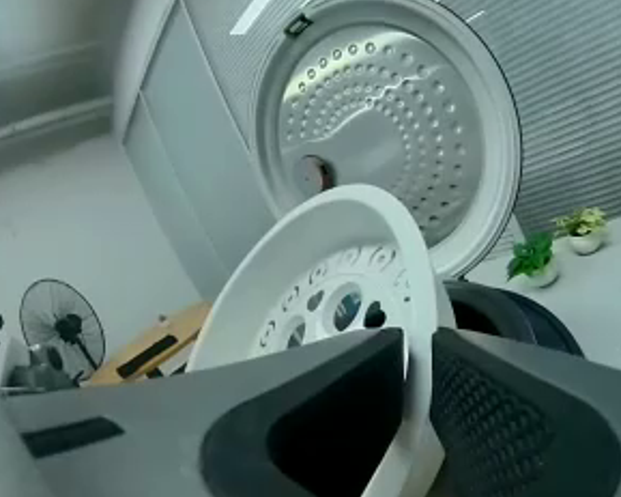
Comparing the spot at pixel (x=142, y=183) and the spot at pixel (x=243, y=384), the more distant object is the spot at pixel (x=142, y=183).
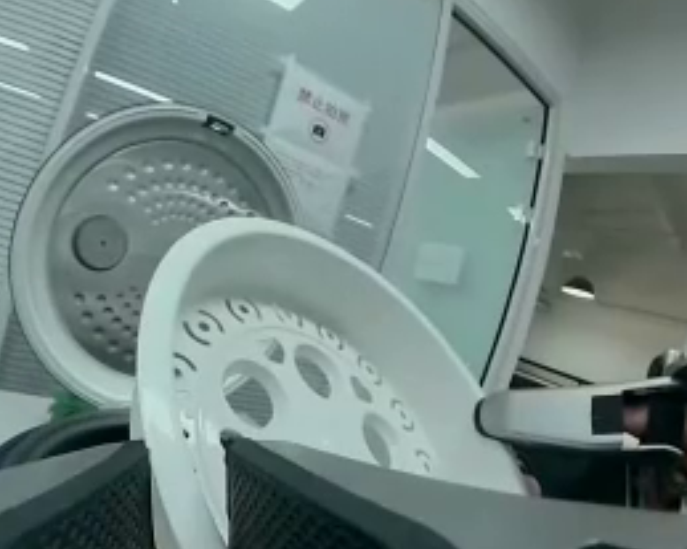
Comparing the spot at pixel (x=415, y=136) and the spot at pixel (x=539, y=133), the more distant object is the spot at pixel (x=539, y=133).
